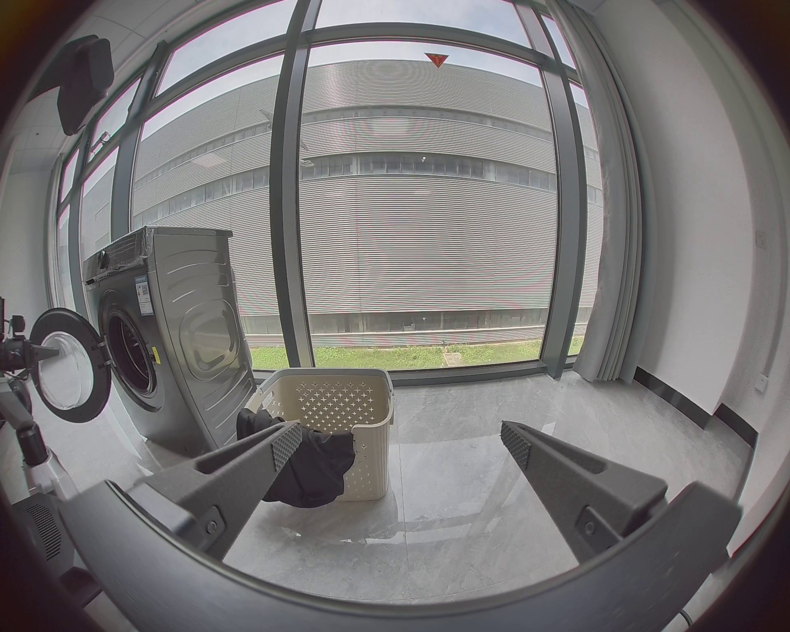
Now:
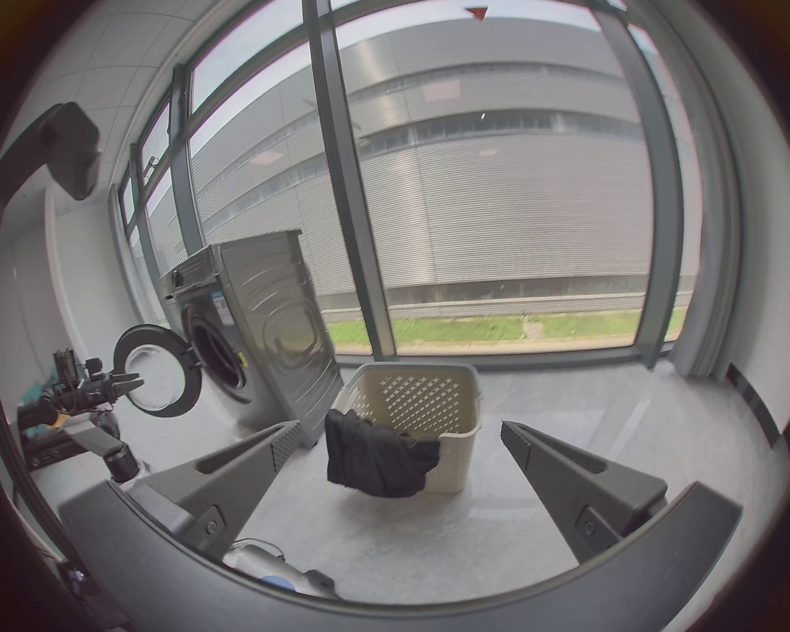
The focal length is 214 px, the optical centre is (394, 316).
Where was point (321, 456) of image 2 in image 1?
hidden
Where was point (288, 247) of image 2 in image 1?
[216, 247]
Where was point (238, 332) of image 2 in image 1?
[155, 325]
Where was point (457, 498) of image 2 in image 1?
[380, 504]
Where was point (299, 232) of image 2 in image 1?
[230, 234]
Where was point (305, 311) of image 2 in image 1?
[224, 316]
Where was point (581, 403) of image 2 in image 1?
[492, 411]
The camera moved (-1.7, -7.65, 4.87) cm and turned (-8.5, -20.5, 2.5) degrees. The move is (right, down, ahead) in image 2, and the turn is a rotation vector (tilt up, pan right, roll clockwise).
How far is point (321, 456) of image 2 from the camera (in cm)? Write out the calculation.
Same point in image 1: hidden, so can't triangulate
Estimated depth ≈ 73.9 cm
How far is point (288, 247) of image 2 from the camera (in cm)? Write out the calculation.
Same point in image 1: (216, 247)
Lens distortion: too large to triangulate
Estimated depth ≈ 73.0 cm
